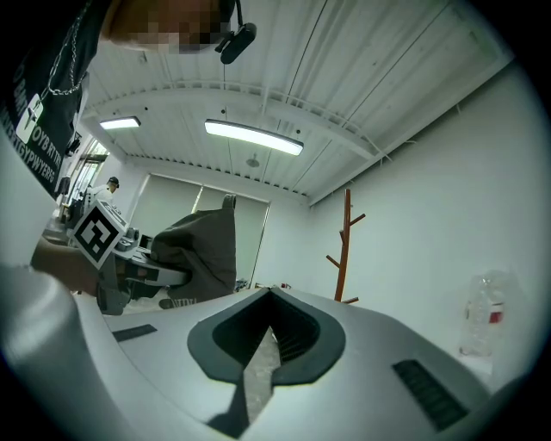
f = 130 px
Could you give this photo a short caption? A fisheye view from a gripper in a white-walled room, with someone leaning in as a grey cloth-like item is held up.
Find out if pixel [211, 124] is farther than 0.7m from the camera Yes.
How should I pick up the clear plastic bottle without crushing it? Grip it gently around the middle.
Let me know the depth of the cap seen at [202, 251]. 0.17m.
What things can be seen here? There is a dark grey cloth-like item, a black-and-white square marker, a brown branched stand, a clear plastic bottle, ceiling lights and people.
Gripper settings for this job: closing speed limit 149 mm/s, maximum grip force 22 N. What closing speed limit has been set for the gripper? 149 mm/s
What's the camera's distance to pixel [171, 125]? 1.55m.
